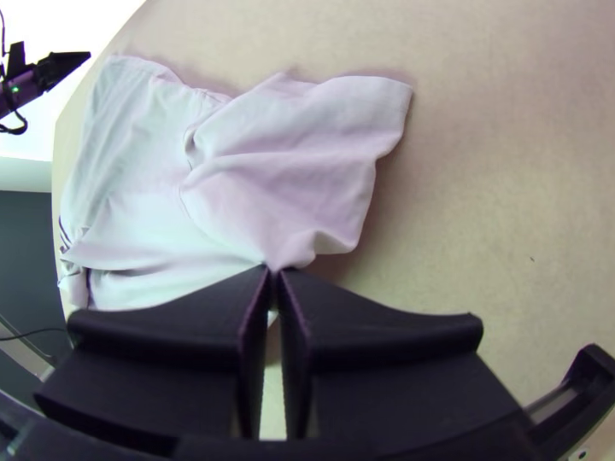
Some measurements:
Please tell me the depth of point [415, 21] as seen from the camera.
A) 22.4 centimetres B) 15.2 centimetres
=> B) 15.2 centimetres
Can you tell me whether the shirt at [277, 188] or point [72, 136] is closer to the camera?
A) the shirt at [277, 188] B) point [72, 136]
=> A) the shirt at [277, 188]
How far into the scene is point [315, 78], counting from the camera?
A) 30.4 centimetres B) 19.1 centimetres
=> B) 19.1 centimetres
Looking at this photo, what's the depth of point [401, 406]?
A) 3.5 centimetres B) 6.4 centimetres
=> A) 3.5 centimetres
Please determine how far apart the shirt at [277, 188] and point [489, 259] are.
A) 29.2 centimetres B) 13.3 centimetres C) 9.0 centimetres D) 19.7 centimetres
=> B) 13.3 centimetres
